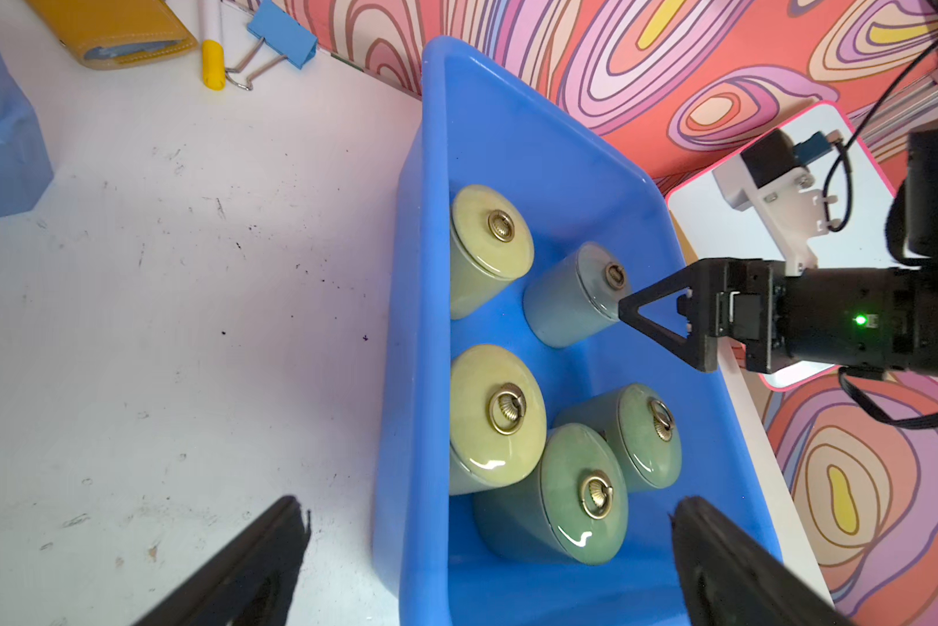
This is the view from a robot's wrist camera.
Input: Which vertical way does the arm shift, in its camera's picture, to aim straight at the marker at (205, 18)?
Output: Up
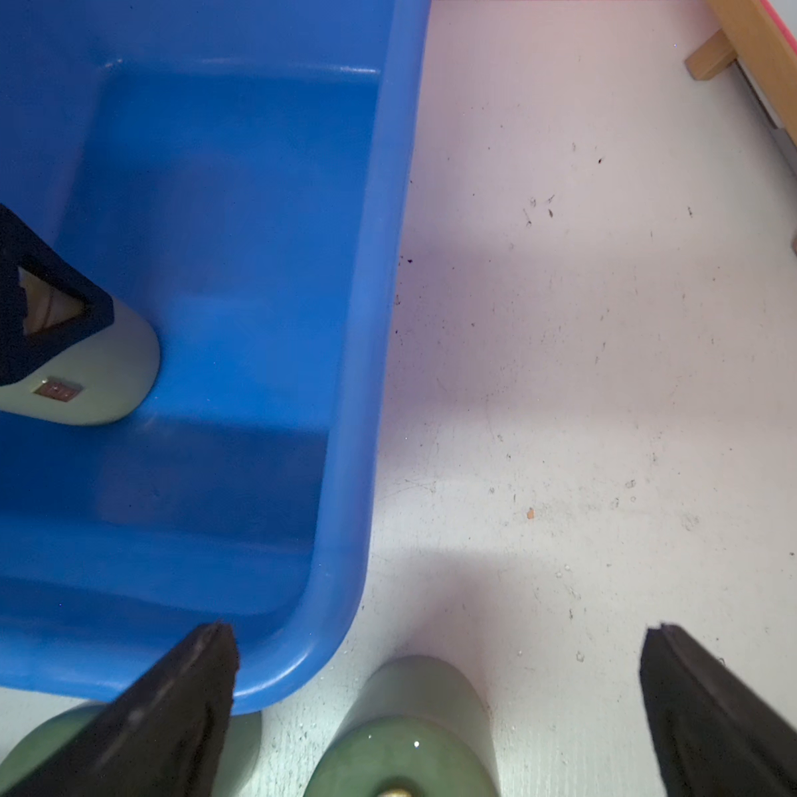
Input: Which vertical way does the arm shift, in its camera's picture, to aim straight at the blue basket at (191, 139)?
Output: Up
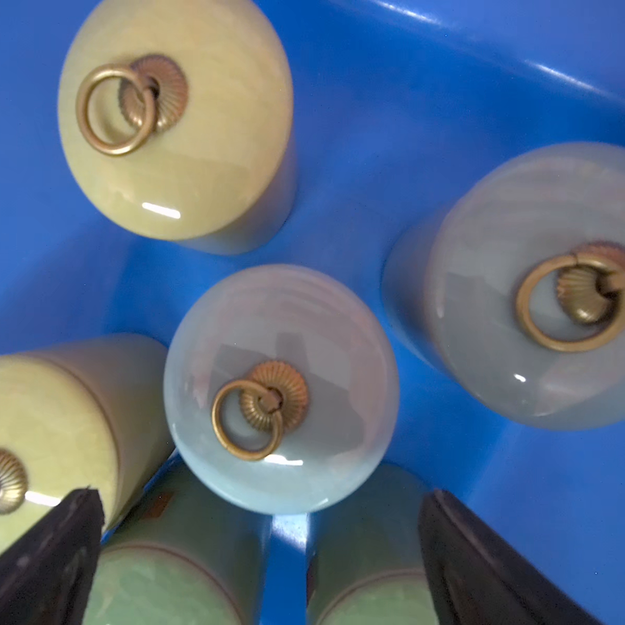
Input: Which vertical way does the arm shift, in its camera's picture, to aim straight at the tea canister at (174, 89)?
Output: Up
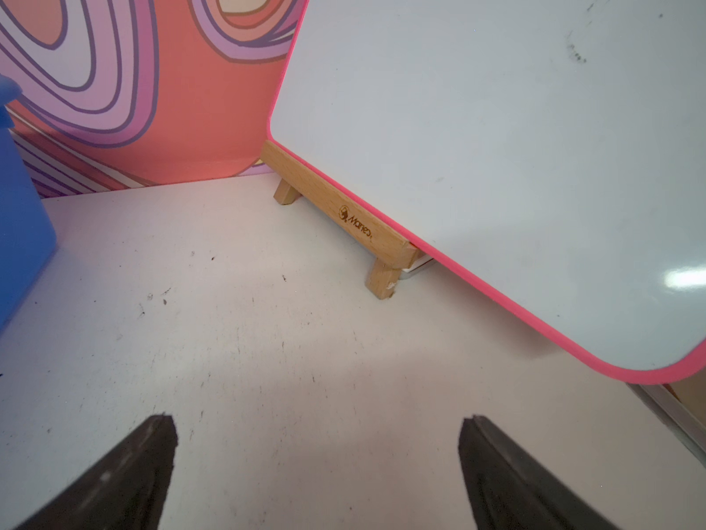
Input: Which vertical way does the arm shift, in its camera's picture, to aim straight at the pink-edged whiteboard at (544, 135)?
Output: Up
